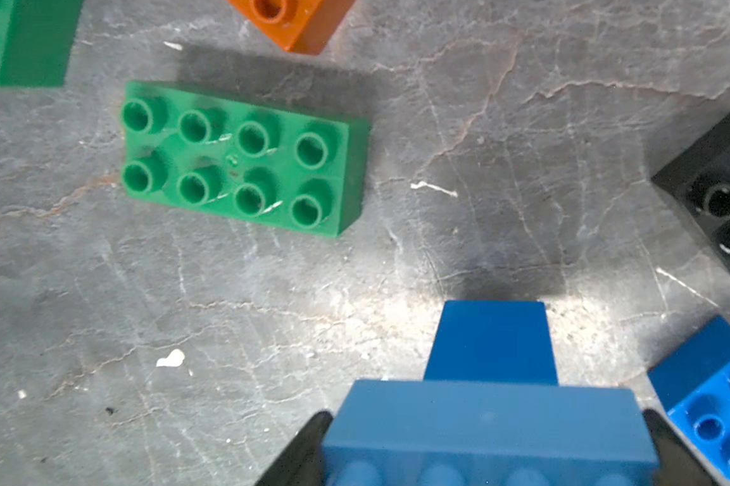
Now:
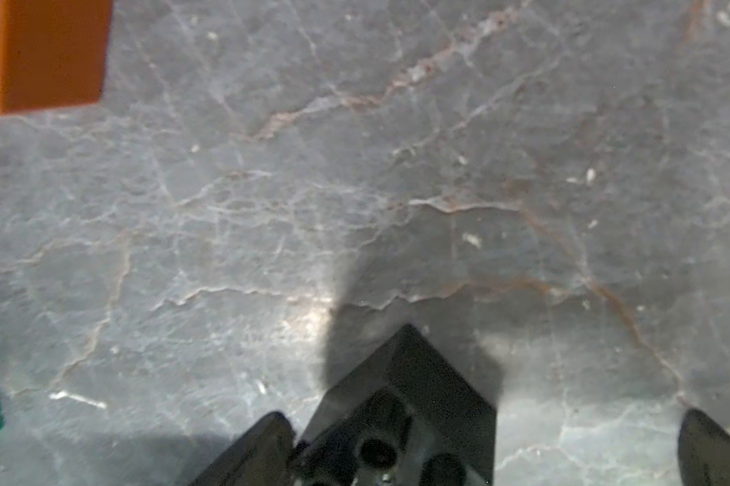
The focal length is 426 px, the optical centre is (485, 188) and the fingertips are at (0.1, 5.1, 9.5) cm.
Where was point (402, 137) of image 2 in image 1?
out of view
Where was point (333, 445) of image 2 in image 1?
[722, 170]
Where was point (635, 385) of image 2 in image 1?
out of view
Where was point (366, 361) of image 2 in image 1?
[701, 139]
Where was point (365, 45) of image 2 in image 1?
out of view
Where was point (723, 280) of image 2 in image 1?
out of view
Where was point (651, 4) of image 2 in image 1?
out of view
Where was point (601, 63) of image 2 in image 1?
out of view
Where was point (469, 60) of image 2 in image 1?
out of view
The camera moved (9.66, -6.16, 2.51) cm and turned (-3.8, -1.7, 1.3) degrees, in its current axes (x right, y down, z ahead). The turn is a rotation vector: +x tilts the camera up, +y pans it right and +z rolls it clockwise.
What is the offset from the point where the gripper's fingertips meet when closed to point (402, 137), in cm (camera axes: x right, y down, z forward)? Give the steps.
In image 1: out of view, so can't triangulate
Depth ~ 8.8 cm
Right of the camera = (x - centre x) * depth / focal length = (402 - 485) * 8.8 / 426 = -1.7 cm
Down from the camera = (y - centre y) * depth / focal length = (137 - 188) * 8.8 / 426 = -1.1 cm
Offset = (right, down, depth) - fingertips = (-1.7, -1.1, 8.8) - (0.1, 5.1, 9.5) = (-1.8, -6.2, -0.7) cm
Would closing now pinch that exact spot? no
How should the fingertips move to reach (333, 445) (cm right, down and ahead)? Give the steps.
In image 1: (722, 170)
Lens distortion: small
Corrected for the turn = (722, 170) rotated by (3.8, 1.7, -1.3) degrees = (739, 135)
Parallax in x = 739 - 333 = 406 px
Pixels from centre = 739 - 485 = 254 px
Depth = (focal length * move right - pixels from centre * move ahead) / parallax = (426 * 9.66 - 254 * 2.51) / 406 = (4115.16 - 637.54) / 406 = 3477.62 / 406 = 8.6 cm
Right of the camera ~ -3.1 cm
Down from the camera ~ 4.8 cm
Offset = (right, down, depth) - fingertips = (-3.1, 4.8, 8.6) - (0.1, 5.1, 9.5) = (-3.2, -0.3, -0.9) cm
Would closing now pinch that exact spot? maybe
